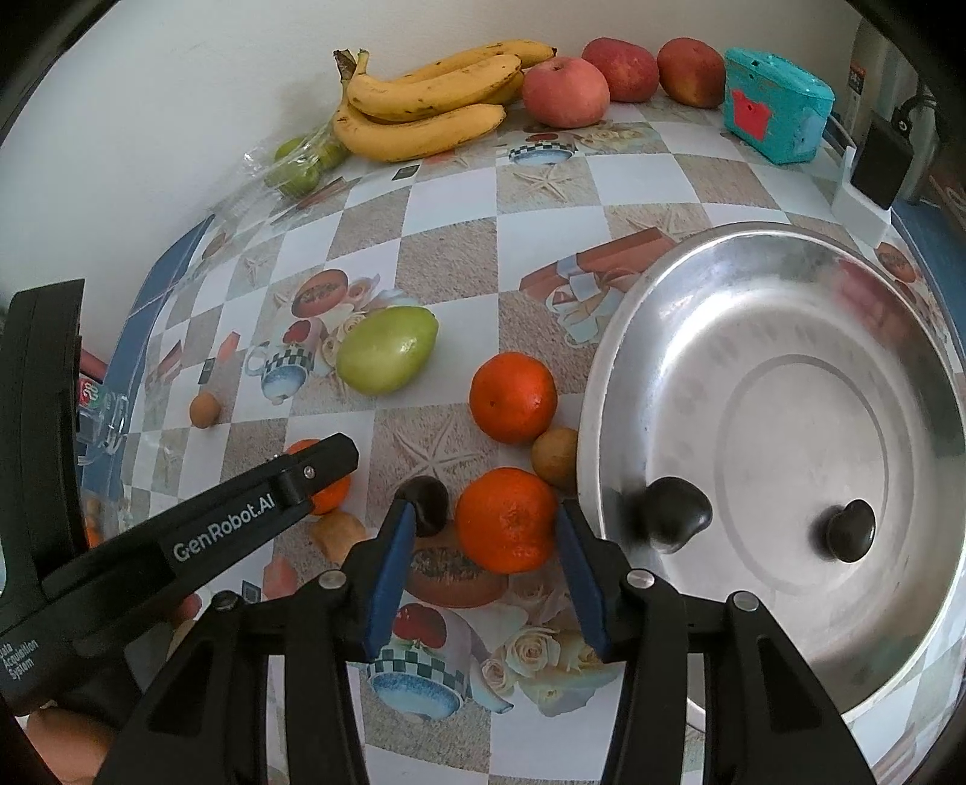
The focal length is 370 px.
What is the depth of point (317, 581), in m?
0.07
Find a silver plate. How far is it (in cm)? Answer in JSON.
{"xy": [785, 314], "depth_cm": 14.0}
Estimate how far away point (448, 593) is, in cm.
15.0
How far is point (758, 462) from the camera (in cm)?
12.9
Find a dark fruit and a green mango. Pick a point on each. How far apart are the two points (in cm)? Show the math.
Dark fruit: pixel (426, 505), depth ≈ 14.6 cm
Green mango: pixel (387, 349), depth ≈ 16.4 cm
Offset across the image ≈ 7.0 cm
Depth offset = 16.4 − 14.6 = 1.8 cm
Straight-line distance = √(offset across the image² + depth offset²) = √(7.0² + 1.8²) = 7.2 cm
